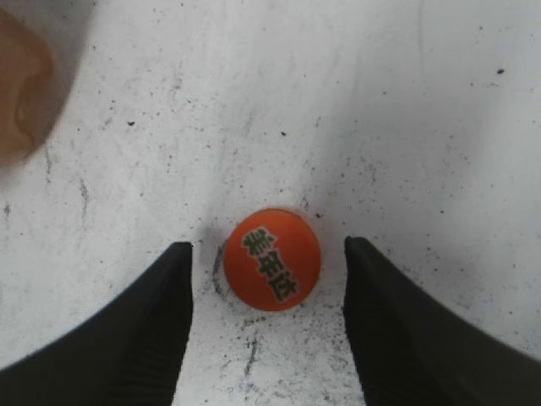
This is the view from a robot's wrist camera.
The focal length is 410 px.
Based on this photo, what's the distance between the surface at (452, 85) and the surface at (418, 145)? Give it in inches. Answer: I get 0.8 in.
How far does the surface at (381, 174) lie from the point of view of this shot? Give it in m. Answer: I'd say 0.126 m.
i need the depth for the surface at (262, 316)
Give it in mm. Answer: Around 132 mm.
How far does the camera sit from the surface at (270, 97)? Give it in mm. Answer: Around 130 mm.
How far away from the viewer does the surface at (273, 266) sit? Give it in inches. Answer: 4.7 in from the camera.
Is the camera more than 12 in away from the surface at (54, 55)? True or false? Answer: false
